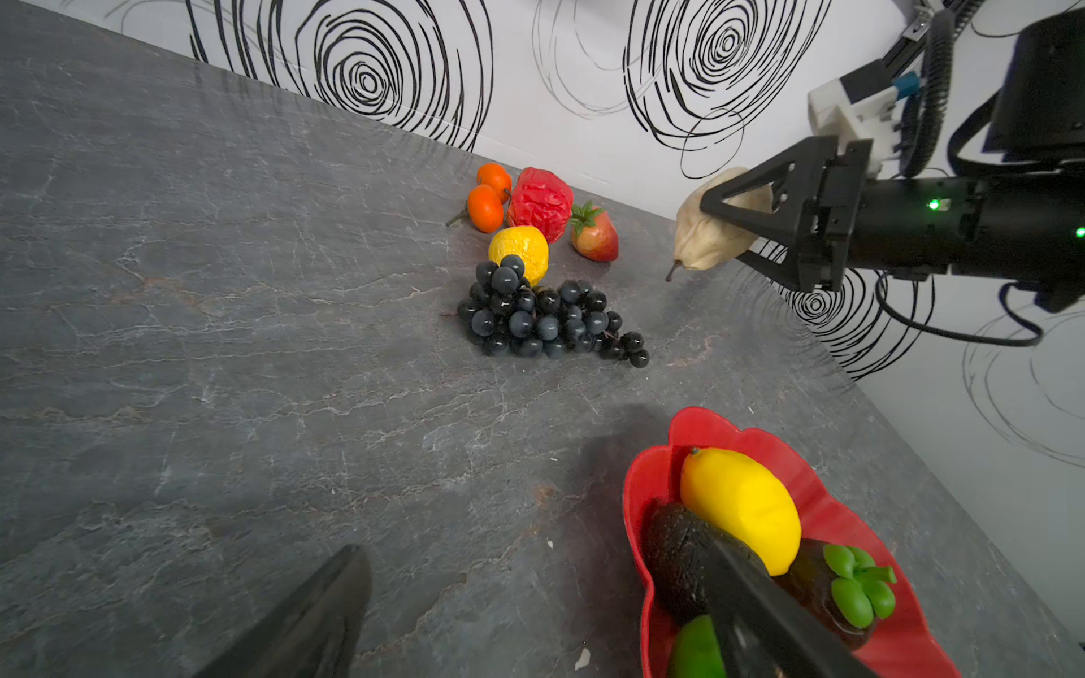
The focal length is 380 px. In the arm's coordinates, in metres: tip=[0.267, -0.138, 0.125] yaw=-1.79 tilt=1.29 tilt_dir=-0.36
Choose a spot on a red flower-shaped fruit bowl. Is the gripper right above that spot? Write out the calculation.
Red flower-shaped fruit bowl: pixel (902, 651)
Going straight down, the gripper lands at: (423, 644)
Offset right in the image ≈ 0.308 m
Offset up in the image ≈ 0.010 m
Image right, in the arm's axes = (cos(yaw), sin(yaw)) = (cos(-1.79), sin(-1.79)) = (-0.217, -0.976)
Image up, in the arm's axes = (-sin(yaw), cos(yaw)) = (0.976, -0.217)
Move = offset right × image right + offset up × image up = 0.308 × (-0.217, -0.976) + 0.010 × (0.976, -0.217) = (-0.057, -0.303) m
Target = tip + move = (0.267, -0.138) + (-0.057, -0.303) = (0.210, -0.441) m
Distance to move = √((-0.057)² + (-0.303)²) = 0.308 m
Lined up (within 0.02 m)? 0.308 ≥ 0.02, so no
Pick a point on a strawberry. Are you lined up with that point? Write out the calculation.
Strawberry: pixel (593, 229)
Going straight down, the gripper lands at: (423, 644)
Offset right in the image ≈ 0.109 m
Offset up in the image ≈ 0.363 m
Image right, in the arm's axes = (cos(yaw), sin(yaw)) = (cos(-1.79), sin(-1.79)) = (-0.217, -0.976)
Image up, in the arm's axes = (-sin(yaw), cos(yaw)) = (0.976, -0.217)
Move = offset right × image right + offset up × image up = 0.109 × (-0.217, -0.976) + 0.363 × (0.976, -0.217) = (0.331, -0.185) m
Target = tip + move = (0.267, -0.138) + (0.331, -0.185) = (0.598, -0.323) m
Distance to move = √(0.331² + (-0.185)²) = 0.379 m
Lined up (within 0.02 m)? 0.379 ≥ 0.02, so no
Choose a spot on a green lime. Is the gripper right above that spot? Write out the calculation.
Green lime: pixel (695, 655)
Going straight down, the gripper lands at: (423, 644)
Offset right in the image ≈ 0.109 m
Offset up in the image ≈ -0.004 m
Image right, in the arm's axes = (cos(yaw), sin(yaw)) = (cos(-1.79), sin(-1.79)) = (-0.217, -0.976)
Image up, in the arm's axes = (-sin(yaw), cos(yaw)) = (0.976, -0.217)
Move = offset right × image right + offset up × image up = 0.109 × (-0.217, -0.976) + (-0.004) × (0.976, -0.217) = (-0.028, -0.106) m
Target = tip + move = (0.267, -0.138) + (-0.028, -0.106) = (0.239, -0.244) m
Distance to move = √((-0.028)² + (-0.106)²) = 0.110 m
Lined up (within 0.02 m)? 0.110 ≥ 0.02, so no
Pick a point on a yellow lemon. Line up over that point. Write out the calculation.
Yellow lemon: pixel (732, 490)
Going straight down, the gripper lands at: (423, 644)
Offset right in the image ≈ 0.165 m
Offset up in the image ≈ 0.076 m
Image right, in the arm's axes = (cos(yaw), sin(yaw)) = (cos(-1.79), sin(-1.79)) = (-0.217, -0.976)
Image up, in the arm's axes = (-sin(yaw), cos(yaw)) = (0.976, -0.217)
Move = offset right × image right + offset up × image up = 0.165 × (-0.217, -0.976) + 0.076 × (0.976, -0.217) = (0.038, -0.178) m
Target = tip + move = (0.267, -0.138) + (0.038, -0.178) = (0.305, -0.316) m
Distance to move = √(0.038² + (-0.178)²) = 0.182 m
Lined up before the move (within 0.02 m)? 0.182 ≥ 0.02, so no
